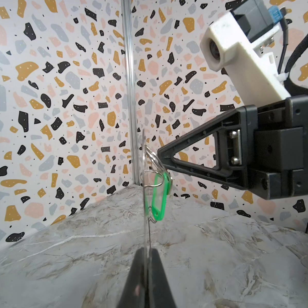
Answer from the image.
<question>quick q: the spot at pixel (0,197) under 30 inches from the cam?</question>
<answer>Yes.</answer>
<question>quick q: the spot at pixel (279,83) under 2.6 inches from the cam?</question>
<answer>No.</answer>
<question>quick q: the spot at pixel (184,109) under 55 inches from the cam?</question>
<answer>Yes.</answer>
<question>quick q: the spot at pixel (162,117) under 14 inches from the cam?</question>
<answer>No.</answer>
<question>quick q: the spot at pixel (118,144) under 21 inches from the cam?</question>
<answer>No.</answer>
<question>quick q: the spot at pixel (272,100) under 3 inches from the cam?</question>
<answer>No.</answer>
